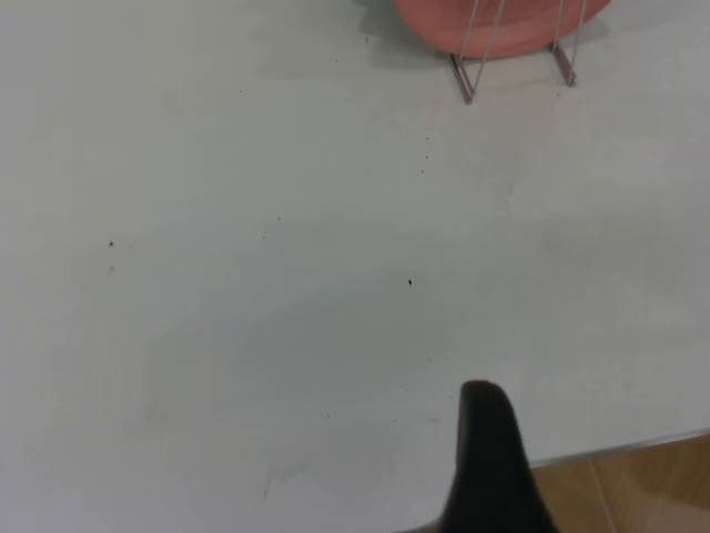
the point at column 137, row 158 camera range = 53.9 centimetres
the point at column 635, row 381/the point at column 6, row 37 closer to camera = The point at column 635, row 381
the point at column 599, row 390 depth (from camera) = 43.6 centimetres
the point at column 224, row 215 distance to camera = 50.7 centimetres
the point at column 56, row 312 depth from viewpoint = 46.9 centimetres
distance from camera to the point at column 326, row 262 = 48.3 centimetres
